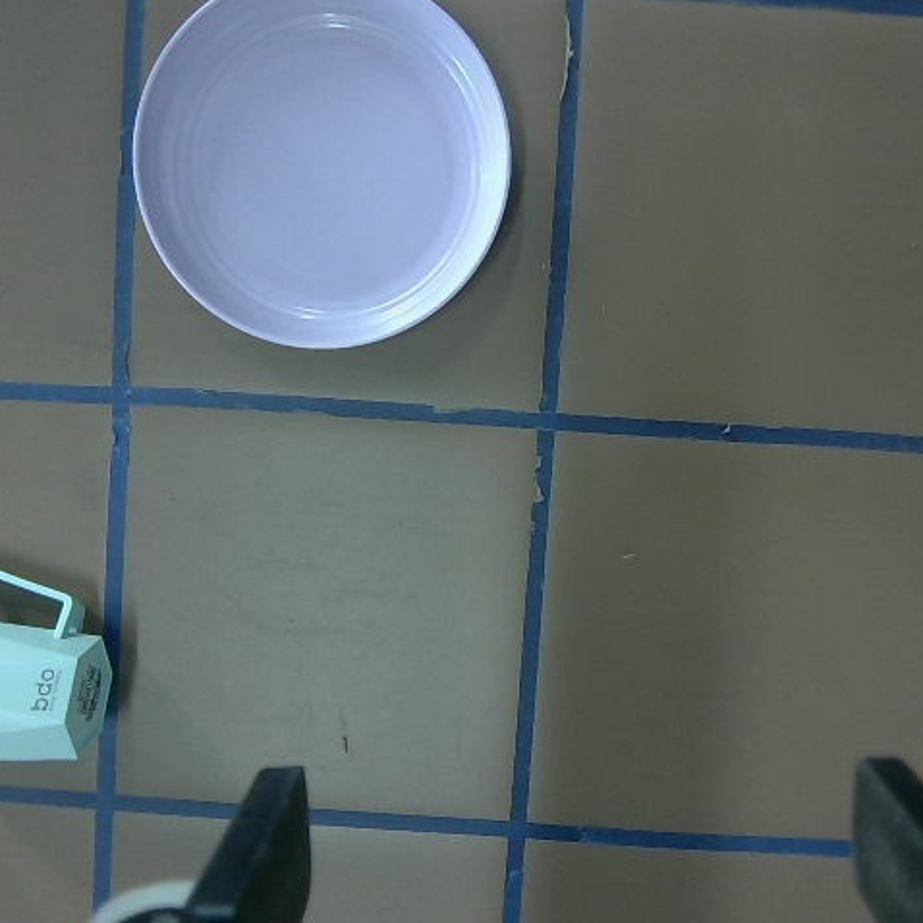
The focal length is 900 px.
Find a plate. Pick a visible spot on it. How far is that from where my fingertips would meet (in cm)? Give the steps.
Where the fingertips would meet: pixel (574, 784), depth ≈ 16.0 cm
Plate: pixel (321, 136), depth ≈ 49.4 cm
Forward = object depth - fingertip depth = 49.4 - 16.0 = 33.4 cm
Right of the fingertips ≈ -11.4 cm
Down from the fingertips ≈ -23.8 cm
Straight-line distance = √(forward² + right² + down²) = √(33.4² + (-11.4)² + (-23.8)²) = 42.6 cm
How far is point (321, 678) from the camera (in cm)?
52.0
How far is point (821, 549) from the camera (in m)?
0.510
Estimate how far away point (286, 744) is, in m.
0.523
